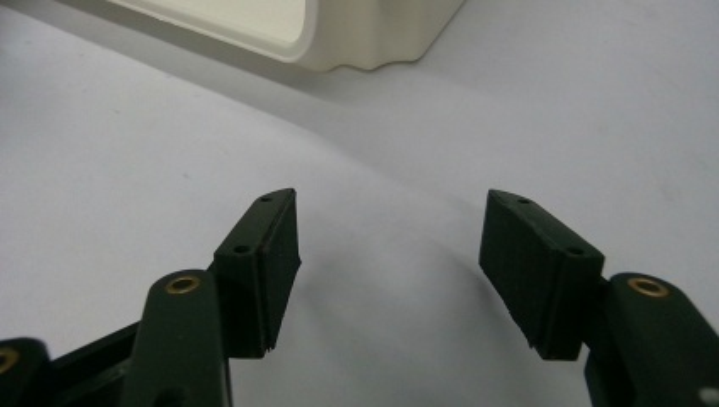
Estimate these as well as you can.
**Which is closer to where the photo was taken from, the point at (46,139) or the point at (402,273)? Tell me briefly.**
The point at (402,273), it seems.

**quick check: the point at (560,280) or the point at (102,112) closer to cam? Tell me briefly.**
Should be the point at (560,280).

**Distance of the point at (428,58) from camera < 300 mm? (Y/N)**
Y

**depth from camera for the point at (616,146)
(Unit: mm) No need to be exact. Tell me briefly.**
136 mm, roughly.

**Checking: how far is the point at (682,104) from my camera right now? (Unit: mm) No need to be exact. Tell me briefly.**
The depth is 146 mm.

**For the log: distance between the point at (46,139) and the point at (102,112)? (Unit: mm) No need to be exact. Tell me briefly.**
roughly 23 mm

